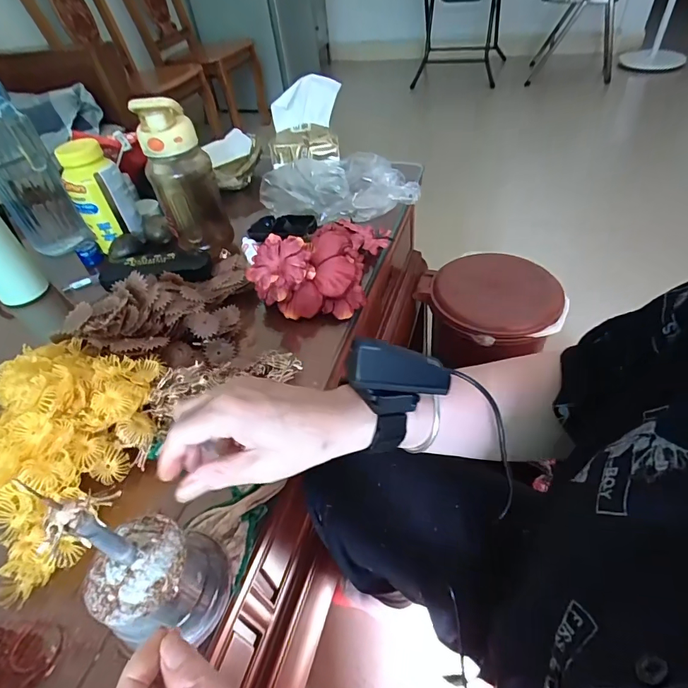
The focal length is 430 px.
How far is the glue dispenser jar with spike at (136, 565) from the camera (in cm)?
27.6
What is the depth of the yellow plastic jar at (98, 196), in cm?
65.7
